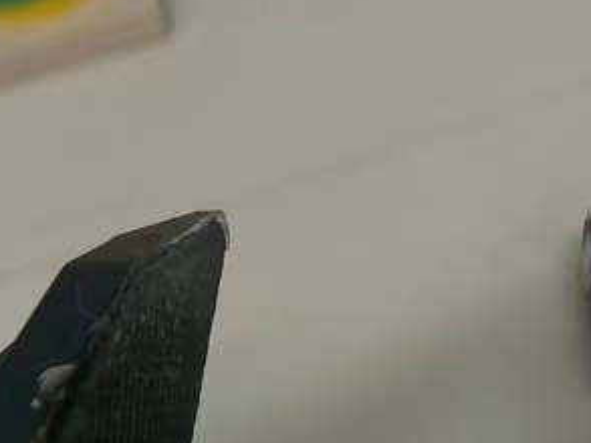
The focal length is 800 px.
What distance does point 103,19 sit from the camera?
25.3 cm

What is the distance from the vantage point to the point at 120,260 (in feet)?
0.271

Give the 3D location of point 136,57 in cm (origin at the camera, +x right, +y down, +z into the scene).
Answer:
(-4.9, -5.2, 25.9)

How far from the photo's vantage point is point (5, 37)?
0.257 meters

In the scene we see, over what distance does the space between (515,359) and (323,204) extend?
0.214ft

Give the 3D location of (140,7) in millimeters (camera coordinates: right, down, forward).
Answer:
(-47, -67, 254)

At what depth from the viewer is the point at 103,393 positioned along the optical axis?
0.071 metres

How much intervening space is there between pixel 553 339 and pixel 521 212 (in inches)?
1.41

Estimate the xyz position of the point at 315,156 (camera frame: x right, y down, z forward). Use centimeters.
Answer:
(0.6, -1.8, 22.2)

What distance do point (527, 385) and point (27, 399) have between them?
12.9 cm

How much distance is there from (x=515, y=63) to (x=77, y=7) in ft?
0.450

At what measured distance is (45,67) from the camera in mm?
258

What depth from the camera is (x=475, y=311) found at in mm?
185

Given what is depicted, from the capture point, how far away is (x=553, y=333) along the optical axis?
7.02 inches

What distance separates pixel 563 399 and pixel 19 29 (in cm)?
19.4

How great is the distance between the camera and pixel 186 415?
0.091m

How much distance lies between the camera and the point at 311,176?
0.718ft
